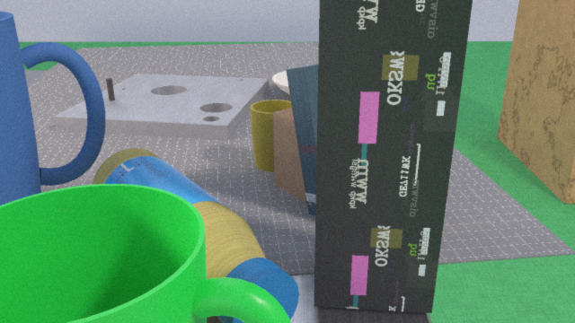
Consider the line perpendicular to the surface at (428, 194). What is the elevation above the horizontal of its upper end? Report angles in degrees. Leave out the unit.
0
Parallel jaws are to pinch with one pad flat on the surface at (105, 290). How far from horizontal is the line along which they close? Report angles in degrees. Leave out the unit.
5
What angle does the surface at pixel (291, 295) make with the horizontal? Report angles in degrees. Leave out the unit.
90
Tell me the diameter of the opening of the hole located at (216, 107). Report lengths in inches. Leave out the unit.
1
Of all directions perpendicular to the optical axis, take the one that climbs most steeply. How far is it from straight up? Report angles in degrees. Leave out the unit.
23
